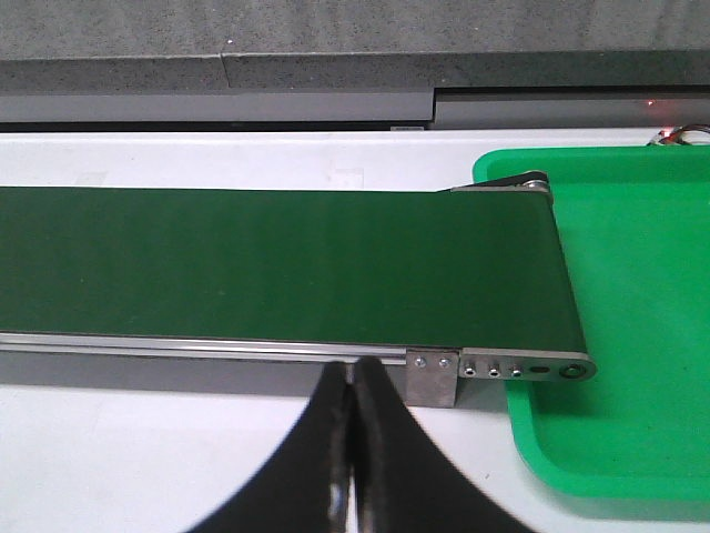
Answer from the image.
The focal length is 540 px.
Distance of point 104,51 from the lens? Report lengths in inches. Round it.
Maybe 23 in.

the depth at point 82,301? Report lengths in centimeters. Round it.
Around 38 cm.

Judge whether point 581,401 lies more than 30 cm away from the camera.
yes

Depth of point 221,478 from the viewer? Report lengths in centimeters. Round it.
Estimated at 36 cm.

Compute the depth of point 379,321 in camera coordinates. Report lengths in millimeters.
I'd say 353 mm.

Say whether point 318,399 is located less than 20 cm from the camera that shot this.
yes

